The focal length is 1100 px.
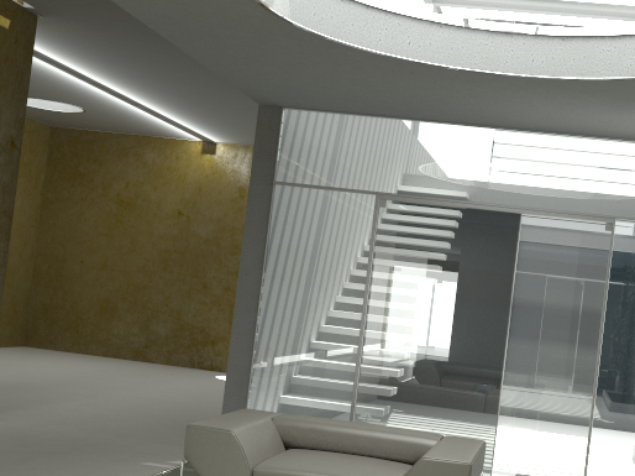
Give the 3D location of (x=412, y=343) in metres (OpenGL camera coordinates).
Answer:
(0.71, -0.78, -8.13)

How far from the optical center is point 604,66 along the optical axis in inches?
239

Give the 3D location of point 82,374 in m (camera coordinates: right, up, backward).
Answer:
(-2.83, -1.65, -13.46)

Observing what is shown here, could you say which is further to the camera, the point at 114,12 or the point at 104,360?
the point at 104,360

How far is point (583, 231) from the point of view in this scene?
791 centimetres

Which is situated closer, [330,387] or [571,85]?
[571,85]

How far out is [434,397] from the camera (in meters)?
8.07

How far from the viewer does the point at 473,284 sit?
318 inches

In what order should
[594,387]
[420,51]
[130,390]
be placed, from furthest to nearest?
[130,390] > [594,387] > [420,51]

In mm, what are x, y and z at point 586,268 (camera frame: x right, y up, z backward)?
(1965, -224, -7889)

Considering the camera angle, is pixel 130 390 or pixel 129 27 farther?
pixel 130 390

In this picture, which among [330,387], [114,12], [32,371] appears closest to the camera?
[330,387]

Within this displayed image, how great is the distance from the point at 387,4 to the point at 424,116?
6.63 ft

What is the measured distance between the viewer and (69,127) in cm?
1667

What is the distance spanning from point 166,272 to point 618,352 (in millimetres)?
6600

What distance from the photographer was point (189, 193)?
1623cm

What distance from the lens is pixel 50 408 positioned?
32.8ft

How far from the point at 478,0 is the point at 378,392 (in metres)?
3.36

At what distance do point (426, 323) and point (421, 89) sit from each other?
1.89 m

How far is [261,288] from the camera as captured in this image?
27.7 ft

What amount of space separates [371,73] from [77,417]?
14.7 ft

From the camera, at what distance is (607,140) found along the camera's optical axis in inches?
314

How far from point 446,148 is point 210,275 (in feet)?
27.3
